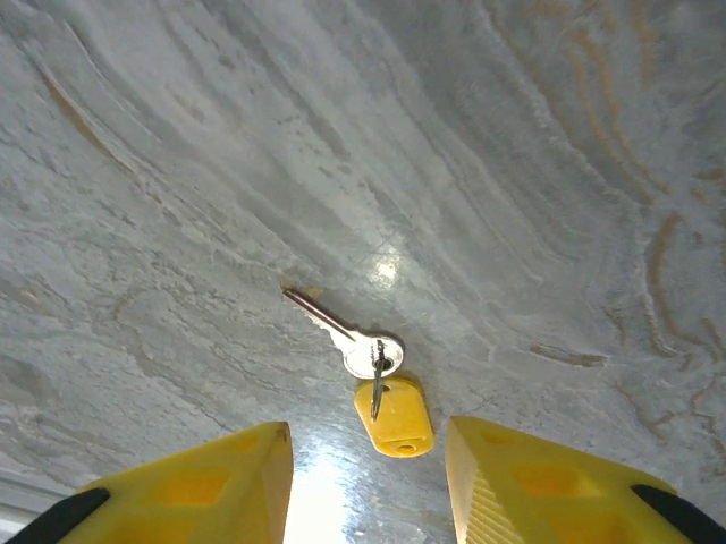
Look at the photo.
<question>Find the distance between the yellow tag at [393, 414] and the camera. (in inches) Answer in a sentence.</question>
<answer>The depth is 5.8 inches.</answer>
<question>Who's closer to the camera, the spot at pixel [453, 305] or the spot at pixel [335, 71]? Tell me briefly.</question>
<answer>Should be the spot at pixel [335, 71].</answer>
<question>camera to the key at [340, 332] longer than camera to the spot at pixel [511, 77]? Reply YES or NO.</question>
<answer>YES</answer>
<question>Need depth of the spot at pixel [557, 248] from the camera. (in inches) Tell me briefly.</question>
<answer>Around 4.2 inches.</answer>
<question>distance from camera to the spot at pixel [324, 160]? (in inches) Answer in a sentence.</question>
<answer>The depth is 3.7 inches.</answer>
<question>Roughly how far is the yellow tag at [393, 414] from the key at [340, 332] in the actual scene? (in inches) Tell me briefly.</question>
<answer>Roughly 1.6 inches in a straight line.</answer>
